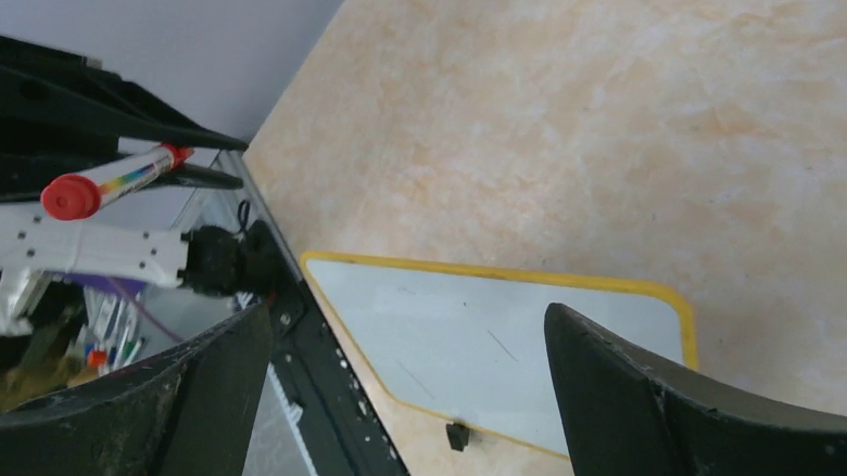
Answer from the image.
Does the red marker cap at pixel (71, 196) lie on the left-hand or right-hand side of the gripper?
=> Left, judging by the image.
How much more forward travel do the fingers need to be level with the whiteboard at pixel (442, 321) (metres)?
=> Still 0.10 metres.
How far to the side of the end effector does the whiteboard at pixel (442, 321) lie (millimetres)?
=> I'd say 20 millimetres to the right.
